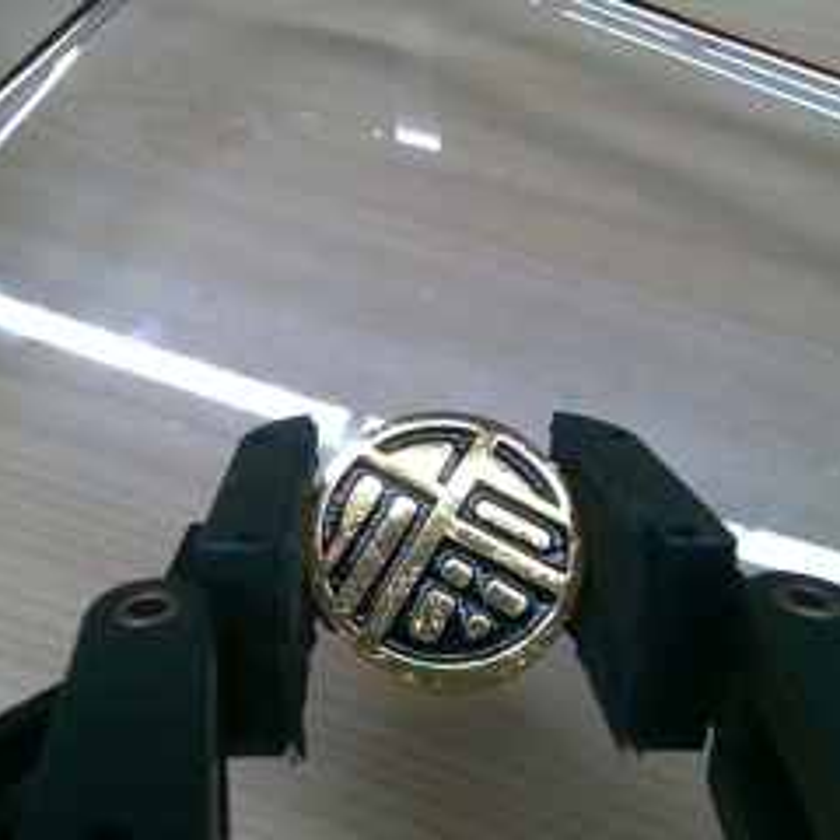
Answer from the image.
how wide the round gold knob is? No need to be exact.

3 centimetres

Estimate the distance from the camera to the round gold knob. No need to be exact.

8 centimetres

